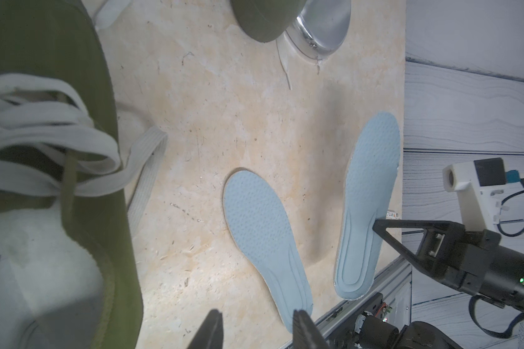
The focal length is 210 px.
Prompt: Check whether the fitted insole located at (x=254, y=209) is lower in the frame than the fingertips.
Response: No

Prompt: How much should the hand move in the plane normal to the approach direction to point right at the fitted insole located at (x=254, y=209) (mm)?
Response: Right by 4 millimetres, down by 42 millimetres

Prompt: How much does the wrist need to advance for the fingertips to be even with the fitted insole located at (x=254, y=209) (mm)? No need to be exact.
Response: 162 millimetres

